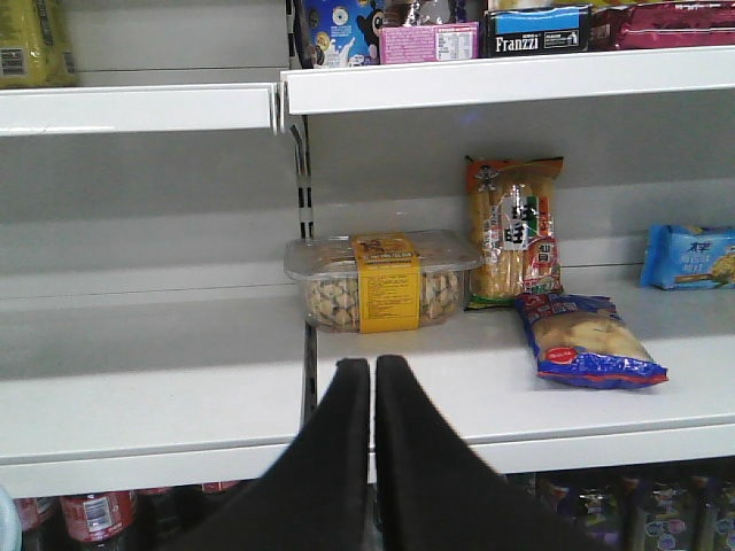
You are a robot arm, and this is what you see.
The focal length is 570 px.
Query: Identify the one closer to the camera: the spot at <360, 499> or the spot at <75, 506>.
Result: spot at <360, 499>
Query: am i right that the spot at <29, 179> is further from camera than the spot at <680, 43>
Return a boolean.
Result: True
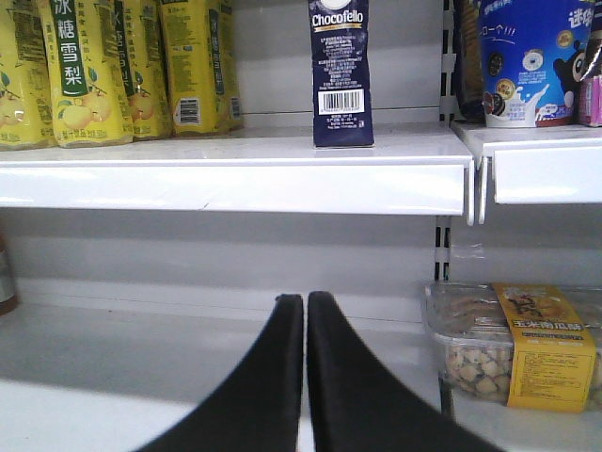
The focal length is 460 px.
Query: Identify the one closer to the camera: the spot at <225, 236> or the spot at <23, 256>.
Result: spot at <225, 236>
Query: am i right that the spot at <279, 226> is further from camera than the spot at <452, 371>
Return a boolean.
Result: True
